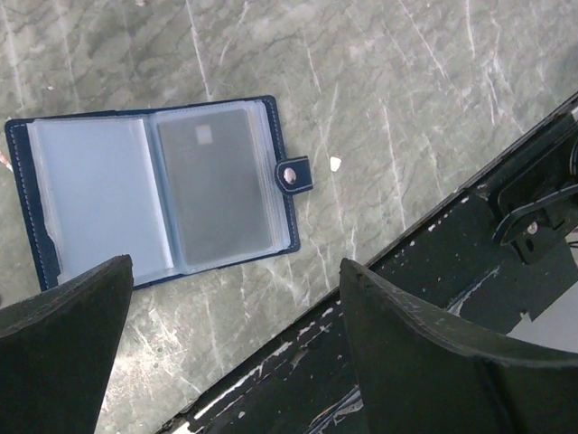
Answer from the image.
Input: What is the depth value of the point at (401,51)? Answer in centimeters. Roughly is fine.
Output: approx. 30 cm
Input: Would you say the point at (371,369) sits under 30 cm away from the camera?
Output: yes
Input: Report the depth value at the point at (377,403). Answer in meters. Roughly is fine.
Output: approx. 0.10 m
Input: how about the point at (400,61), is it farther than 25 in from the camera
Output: no
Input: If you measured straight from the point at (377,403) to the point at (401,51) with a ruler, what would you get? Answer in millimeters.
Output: approx. 264 mm
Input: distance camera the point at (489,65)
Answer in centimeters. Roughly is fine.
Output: approx. 33 cm
